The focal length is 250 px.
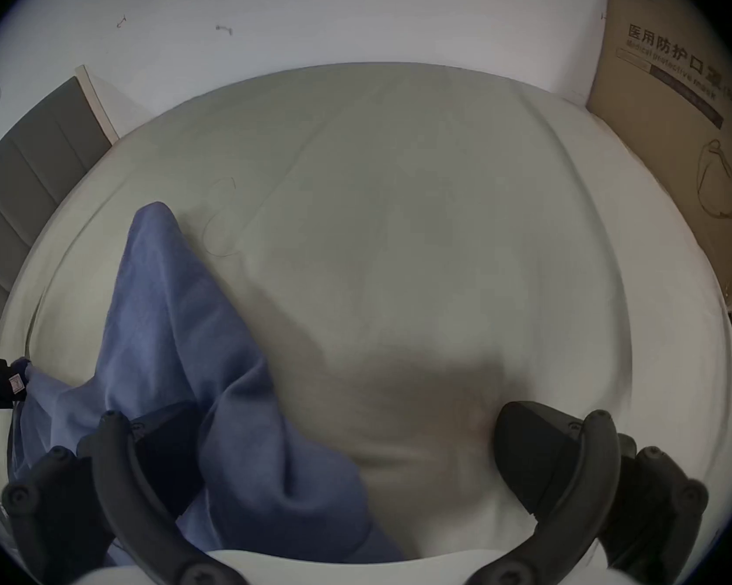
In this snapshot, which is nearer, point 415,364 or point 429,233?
point 415,364

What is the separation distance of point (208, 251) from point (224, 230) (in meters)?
0.017

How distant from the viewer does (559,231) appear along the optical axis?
122 mm

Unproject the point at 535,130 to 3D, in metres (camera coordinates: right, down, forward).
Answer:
(0.211, -0.197, 0.216)

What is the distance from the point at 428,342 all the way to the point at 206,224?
0.143m

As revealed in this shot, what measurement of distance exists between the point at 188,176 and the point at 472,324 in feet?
0.803

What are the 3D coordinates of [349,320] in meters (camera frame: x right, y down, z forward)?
(-0.006, 0.011, 0.097)

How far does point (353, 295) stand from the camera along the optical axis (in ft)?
0.334

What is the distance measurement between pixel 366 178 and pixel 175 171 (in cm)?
20.0

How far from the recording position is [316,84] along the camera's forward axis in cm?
31.0

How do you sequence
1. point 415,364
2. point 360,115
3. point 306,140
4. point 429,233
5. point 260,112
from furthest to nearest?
point 260,112 → point 360,115 → point 306,140 → point 429,233 → point 415,364

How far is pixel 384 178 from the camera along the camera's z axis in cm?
14.5

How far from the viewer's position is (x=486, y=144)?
0.581ft

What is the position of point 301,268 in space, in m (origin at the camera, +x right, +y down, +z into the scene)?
(-0.029, -0.011, 0.110)

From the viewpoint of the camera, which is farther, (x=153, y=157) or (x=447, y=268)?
(x=153, y=157)

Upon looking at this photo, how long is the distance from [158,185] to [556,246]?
0.328m

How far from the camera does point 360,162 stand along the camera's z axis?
15.6 centimetres

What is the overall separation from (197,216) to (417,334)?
0.507 ft

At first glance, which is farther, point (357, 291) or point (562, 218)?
point (562, 218)

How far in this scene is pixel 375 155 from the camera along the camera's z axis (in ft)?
0.527

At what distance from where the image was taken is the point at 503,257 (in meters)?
0.111

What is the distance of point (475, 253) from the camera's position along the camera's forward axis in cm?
11.3

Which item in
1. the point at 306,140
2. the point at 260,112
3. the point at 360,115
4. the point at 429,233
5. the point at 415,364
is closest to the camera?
the point at 415,364
